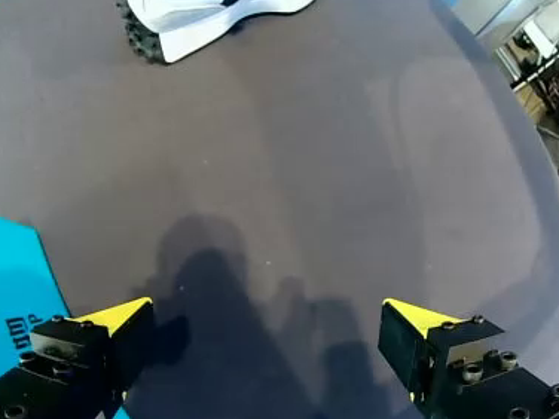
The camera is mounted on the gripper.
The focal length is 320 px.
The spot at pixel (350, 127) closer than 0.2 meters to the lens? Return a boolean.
false

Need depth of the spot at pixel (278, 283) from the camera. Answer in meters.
approximately 0.253 meters

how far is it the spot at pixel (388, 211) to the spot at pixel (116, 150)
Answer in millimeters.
approximately 255 millimeters

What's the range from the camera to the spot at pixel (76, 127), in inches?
approximately 9.6 inches

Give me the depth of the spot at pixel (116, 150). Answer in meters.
approximately 0.247 meters

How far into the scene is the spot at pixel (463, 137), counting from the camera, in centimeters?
approximately 32.6 centimeters

